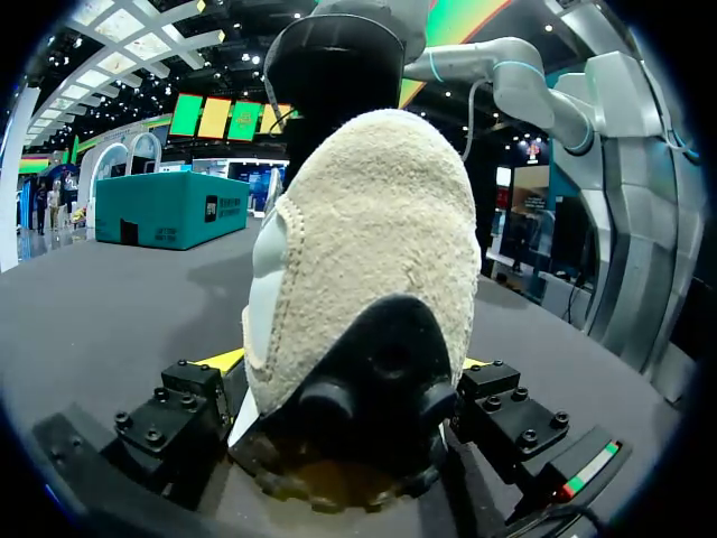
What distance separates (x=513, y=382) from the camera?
0.066 metres

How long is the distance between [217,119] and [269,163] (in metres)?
1.955

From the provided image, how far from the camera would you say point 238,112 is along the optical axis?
181.78 inches

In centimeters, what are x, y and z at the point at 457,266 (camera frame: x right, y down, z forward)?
(2.9, 0.0, 6.0)

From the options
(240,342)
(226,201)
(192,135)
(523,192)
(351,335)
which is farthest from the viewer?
(192,135)

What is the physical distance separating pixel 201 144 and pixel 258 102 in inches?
71.40

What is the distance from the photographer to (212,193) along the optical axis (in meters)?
0.420

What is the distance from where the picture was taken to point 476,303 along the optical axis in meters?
0.291

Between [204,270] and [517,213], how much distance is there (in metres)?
5.346

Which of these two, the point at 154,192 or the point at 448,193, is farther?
the point at 154,192

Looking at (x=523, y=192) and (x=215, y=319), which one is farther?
(x=523, y=192)

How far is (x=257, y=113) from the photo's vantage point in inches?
188.76

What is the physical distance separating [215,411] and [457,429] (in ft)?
0.301

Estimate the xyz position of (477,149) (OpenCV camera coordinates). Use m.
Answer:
(1.629, -1.484, 2.420)

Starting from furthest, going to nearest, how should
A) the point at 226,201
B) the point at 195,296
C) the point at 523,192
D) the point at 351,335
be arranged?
the point at 523,192 → the point at 226,201 → the point at 195,296 → the point at 351,335

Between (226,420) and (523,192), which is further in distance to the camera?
(523,192)

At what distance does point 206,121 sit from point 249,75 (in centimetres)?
165.7

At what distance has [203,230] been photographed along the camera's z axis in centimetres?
40.7

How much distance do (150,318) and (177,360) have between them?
0.066 meters

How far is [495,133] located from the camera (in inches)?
177.14

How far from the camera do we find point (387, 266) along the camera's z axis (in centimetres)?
5.7

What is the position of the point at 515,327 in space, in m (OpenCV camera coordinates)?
(0.193, 0.071, 0.219)

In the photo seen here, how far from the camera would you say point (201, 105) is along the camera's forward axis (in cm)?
416.5
